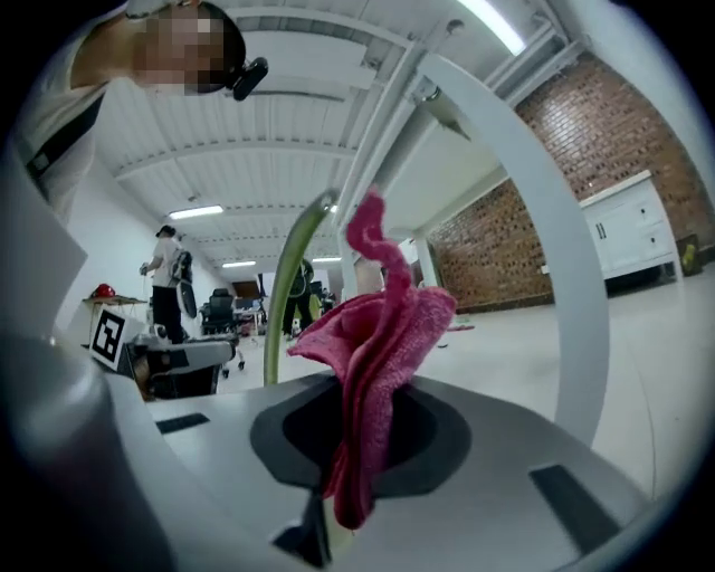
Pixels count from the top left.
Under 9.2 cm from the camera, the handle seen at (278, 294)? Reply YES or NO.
NO
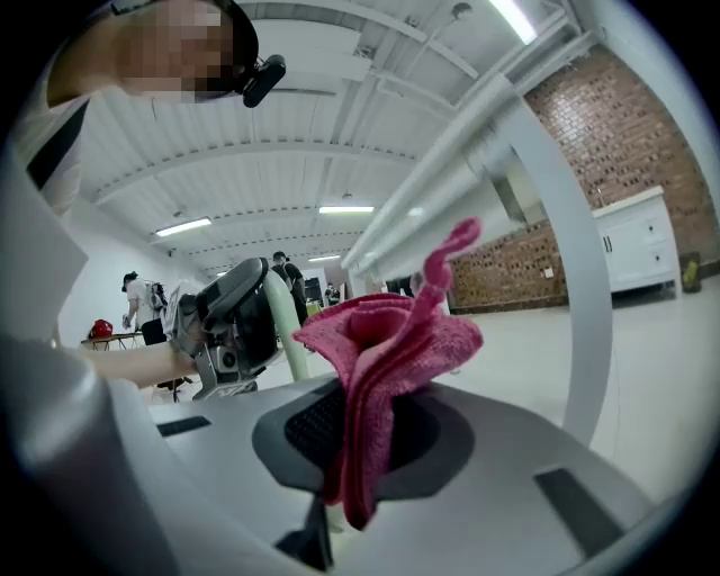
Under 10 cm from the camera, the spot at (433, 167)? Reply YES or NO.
NO
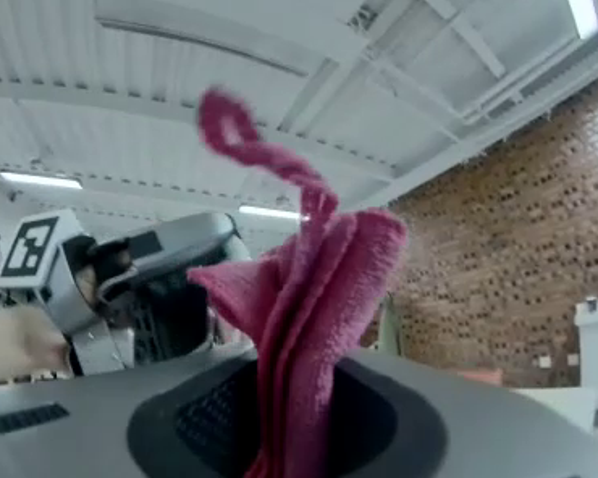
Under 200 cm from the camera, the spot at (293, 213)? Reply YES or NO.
NO
